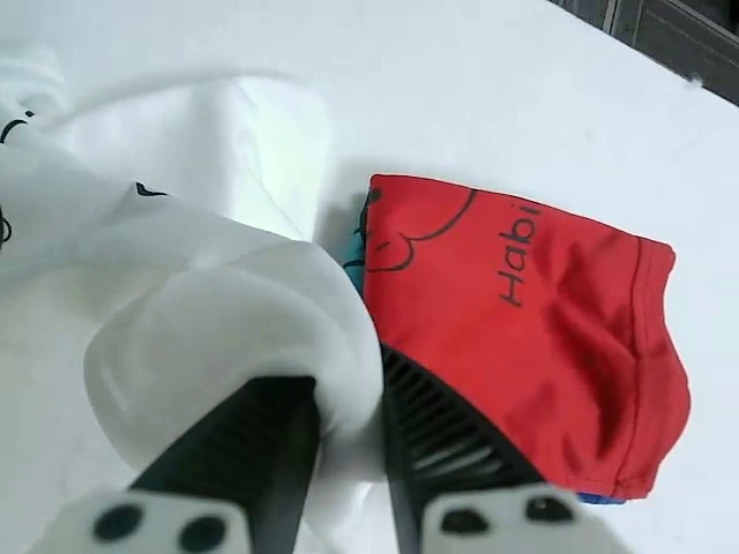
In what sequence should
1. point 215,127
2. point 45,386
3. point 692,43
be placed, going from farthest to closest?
point 692,43 > point 215,127 > point 45,386

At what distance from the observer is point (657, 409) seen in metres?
0.243

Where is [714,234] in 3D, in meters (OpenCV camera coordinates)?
(0.234, -0.030, 0.367)

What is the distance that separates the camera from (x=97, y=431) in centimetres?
23.5

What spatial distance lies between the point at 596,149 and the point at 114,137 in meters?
0.292

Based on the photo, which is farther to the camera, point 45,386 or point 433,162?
point 433,162

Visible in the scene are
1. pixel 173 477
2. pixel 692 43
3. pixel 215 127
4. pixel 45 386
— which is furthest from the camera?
pixel 692 43

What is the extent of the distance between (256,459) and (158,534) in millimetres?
22

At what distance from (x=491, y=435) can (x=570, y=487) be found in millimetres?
166

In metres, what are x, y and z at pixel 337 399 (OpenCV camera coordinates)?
(-0.010, 0.028, 0.118)

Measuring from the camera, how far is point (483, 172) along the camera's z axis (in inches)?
12.65

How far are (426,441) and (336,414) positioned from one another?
0.094 ft

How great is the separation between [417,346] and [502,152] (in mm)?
164

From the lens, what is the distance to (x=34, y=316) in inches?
8.53

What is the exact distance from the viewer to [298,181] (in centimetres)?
28.5

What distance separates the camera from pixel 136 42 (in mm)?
273

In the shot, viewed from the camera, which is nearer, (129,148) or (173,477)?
(173,477)

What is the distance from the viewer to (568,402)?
0.801 ft

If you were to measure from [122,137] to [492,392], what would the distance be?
21.9cm

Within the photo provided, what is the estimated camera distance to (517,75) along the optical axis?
1.126 ft

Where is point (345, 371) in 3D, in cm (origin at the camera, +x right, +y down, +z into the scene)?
(-0.8, 2.1, 11.9)

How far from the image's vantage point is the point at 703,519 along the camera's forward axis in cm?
32.1

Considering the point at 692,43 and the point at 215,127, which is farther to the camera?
the point at 692,43
